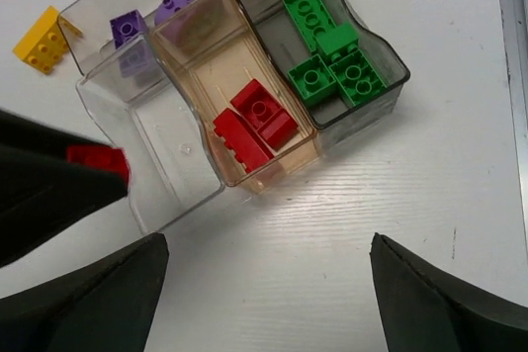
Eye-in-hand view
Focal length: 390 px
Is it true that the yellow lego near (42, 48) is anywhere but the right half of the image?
yes
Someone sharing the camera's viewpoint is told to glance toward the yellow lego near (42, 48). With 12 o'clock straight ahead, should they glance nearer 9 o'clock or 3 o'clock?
9 o'clock
